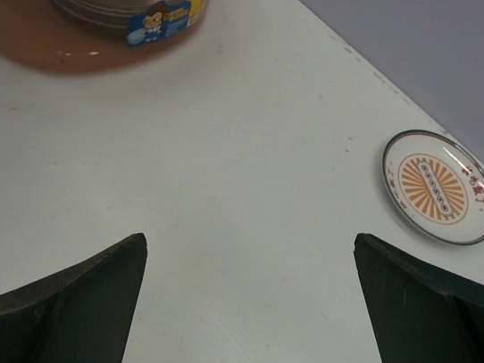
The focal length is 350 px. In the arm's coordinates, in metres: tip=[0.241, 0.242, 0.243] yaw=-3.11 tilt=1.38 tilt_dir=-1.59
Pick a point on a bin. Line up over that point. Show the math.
Bin: at (54, 44)
Going straight down, the gripper lands at: (191, 333)
Offset right in the picture ≈ -0.205 m
Offset up in the picture ≈ 0.325 m
Picture right, in the arm's axes = (cos(yaw), sin(yaw)) = (cos(-3.11), sin(-3.11)) = (-1.000, -0.032)
Picture up, in the arm's axes = (-sin(yaw), cos(yaw)) = (0.032, -1.000)
Move = offset right × picture right + offset up × picture up = -0.205 × (-1.000, -0.032) + 0.325 × (0.032, -1.000) = (0.215, -0.318) m
New position = tip + move = (0.241, 0.242) + (0.215, -0.318) = (0.456, -0.076) m
Length of the move = √(0.215² + (-0.318)²) = 0.384 m
Lined up already (within 0.02 m)? 0.384 ≥ 0.02, so no
